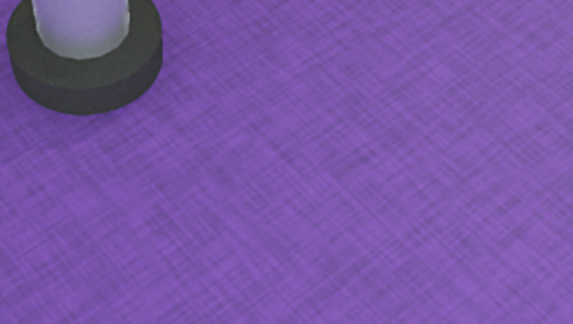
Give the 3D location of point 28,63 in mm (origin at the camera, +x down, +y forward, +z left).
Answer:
(-62, 649, 163)

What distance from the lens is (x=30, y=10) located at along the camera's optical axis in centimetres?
67.5

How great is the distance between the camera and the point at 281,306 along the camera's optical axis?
1.975 feet

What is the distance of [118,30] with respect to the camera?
65.3cm

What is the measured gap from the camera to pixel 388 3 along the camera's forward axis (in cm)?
74.8

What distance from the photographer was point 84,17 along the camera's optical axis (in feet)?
2.049

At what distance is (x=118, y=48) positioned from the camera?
2.169 feet

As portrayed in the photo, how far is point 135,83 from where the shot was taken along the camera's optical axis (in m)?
0.664

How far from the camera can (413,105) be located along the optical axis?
2.279 feet

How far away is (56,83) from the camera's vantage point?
2.114 feet

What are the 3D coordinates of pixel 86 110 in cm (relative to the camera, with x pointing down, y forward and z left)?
(-3.3, 66.3, 12.8)
